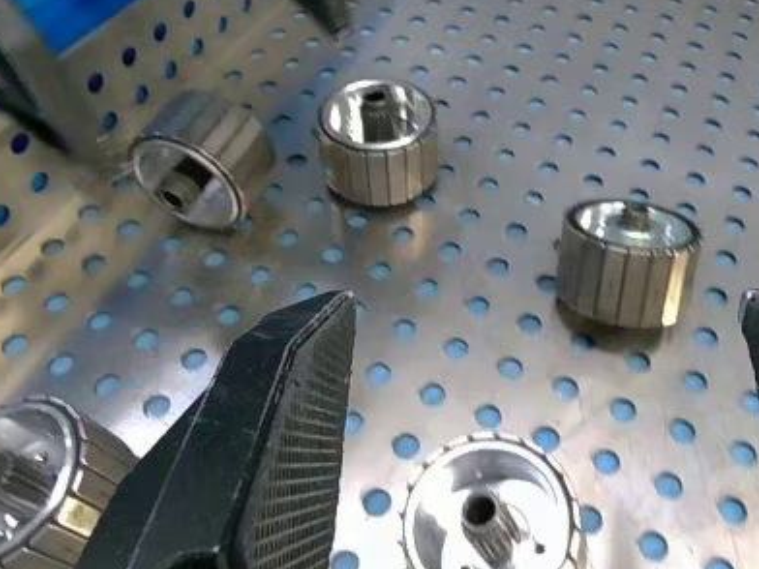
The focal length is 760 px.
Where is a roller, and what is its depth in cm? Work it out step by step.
Location: (488, 535)
Opposite edges: (401, 540), (583, 540)
Size in pixels = 583 - 401 = 182 px
Physical size ≈ 3.6 cm
Distance = focal length · physical size / size in pixels = 760 · 3.6 / 182 = 15.0 cm
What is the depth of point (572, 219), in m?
0.20
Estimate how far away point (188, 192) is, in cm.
21.7
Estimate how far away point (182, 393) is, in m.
0.20
